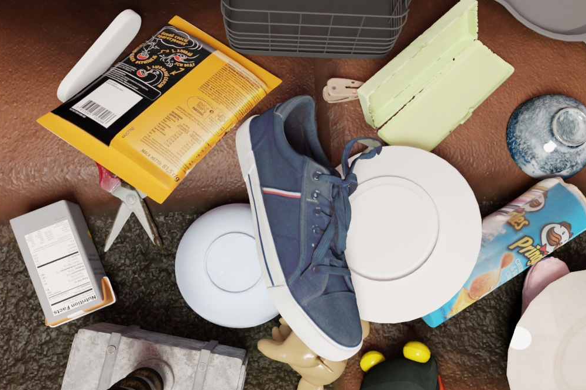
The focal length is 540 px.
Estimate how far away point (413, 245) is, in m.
0.60
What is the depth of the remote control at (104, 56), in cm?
63.2
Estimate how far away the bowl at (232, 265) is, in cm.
60.5
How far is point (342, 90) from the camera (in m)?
0.65
